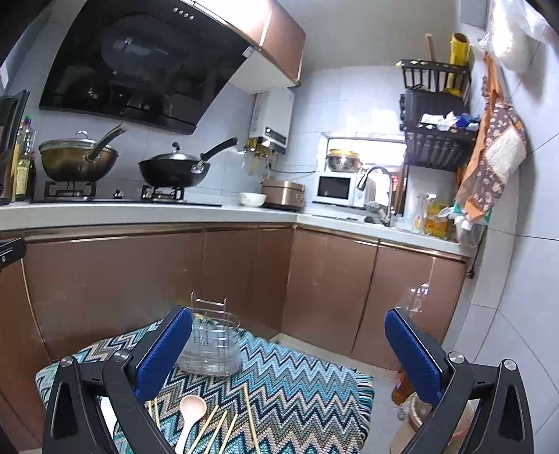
Depth estimate for pixel (319,381), please.
[A] 99.1 centimetres [B] 151.6 centimetres [C] 42.4 centimetres [D] 64.8 centimetres
[C]
In terms of distance to the camera, which is greater: pixel (192,225) or pixel (128,253)?
[A] pixel (128,253) [B] pixel (192,225)
[B]
From this vantage point, how far off is pixel (373,329)?
[A] 97.8 centimetres [B] 183.7 centimetres [C] 344.8 centimetres
[A]
Distance of pixel (319,381) relative to pixel (274,332)?
[A] 84.2 centimetres [B] 164.3 centimetres
[A]
Depth to pixel (274,332), please.
[A] 34.6 centimetres [B] 64.9 centimetres [C] 121.6 centimetres [D] 227.9 centimetres
[C]
Compared with pixel (211,223), is pixel (250,402) closer to the camera?
[A] Yes [B] No
[A]
I'd like to know the distance between pixel (373,329) and pixel (192,225).
[A] 161.7 centimetres [B] 55.7 centimetres [C] 94.9 centimetres [D] 32.6 centimetres
[C]
